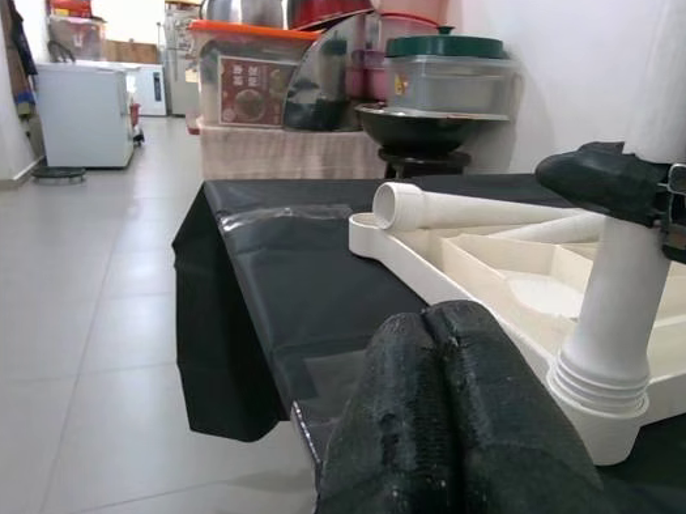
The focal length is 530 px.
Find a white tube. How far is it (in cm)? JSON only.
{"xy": [401, 205], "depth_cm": 53.5}
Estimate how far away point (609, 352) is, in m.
0.28
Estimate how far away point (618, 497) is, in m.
0.28
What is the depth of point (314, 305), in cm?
46.7
